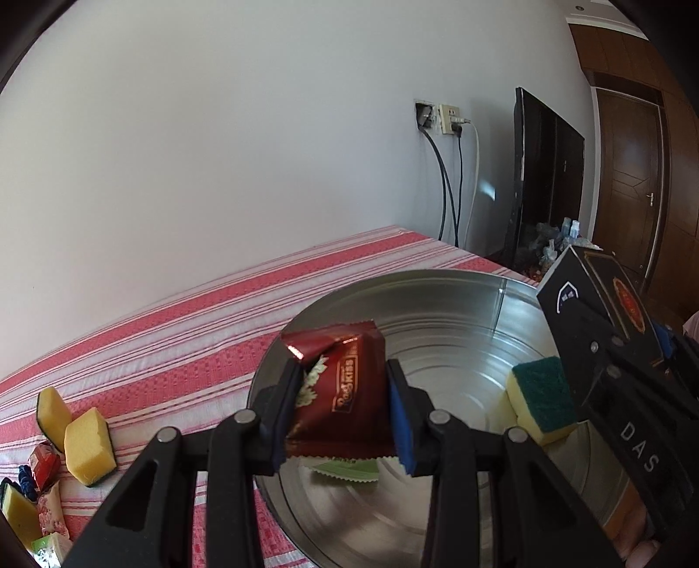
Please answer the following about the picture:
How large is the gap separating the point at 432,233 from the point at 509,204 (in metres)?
0.46

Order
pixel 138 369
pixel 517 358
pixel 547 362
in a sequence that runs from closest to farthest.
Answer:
pixel 547 362 < pixel 517 358 < pixel 138 369

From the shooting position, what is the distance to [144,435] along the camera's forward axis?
177mm

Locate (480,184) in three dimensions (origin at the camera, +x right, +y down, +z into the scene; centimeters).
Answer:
(43.7, -35.7, 70.7)

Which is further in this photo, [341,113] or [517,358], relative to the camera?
[341,113]

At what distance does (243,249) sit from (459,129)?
611 millimetres

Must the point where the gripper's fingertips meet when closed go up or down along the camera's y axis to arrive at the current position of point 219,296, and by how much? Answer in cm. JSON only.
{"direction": "up", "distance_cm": 3.7}

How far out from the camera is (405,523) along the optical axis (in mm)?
117

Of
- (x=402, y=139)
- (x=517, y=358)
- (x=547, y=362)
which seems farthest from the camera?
(x=402, y=139)

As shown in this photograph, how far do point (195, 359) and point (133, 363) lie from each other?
107 mm

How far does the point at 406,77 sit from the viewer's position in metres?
0.45

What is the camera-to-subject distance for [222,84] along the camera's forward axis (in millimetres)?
304

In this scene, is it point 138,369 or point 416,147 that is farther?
point 416,147

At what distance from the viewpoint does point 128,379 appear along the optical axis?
243 mm

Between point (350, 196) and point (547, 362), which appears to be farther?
point (350, 196)

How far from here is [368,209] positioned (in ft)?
1.82

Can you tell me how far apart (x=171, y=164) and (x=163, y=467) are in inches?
17.50

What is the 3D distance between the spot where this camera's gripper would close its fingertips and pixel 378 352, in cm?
3.3

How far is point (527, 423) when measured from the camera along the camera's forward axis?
14.0 centimetres

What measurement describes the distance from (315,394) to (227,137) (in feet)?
1.44

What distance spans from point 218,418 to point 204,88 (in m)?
0.47

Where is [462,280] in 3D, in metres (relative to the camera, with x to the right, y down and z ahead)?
(0.119, -0.017, 0.243)

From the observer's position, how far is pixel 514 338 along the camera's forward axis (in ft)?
0.73

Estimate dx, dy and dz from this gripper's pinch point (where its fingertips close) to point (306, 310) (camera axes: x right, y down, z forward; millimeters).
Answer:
(-27, -25, 77)

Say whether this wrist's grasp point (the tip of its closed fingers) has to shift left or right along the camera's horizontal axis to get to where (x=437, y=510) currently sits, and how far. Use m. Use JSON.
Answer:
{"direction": "right", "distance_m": 0.021}

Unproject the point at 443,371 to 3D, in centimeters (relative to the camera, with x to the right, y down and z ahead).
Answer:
(9.2, 6.6, 22.4)

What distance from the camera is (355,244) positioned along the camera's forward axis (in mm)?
521
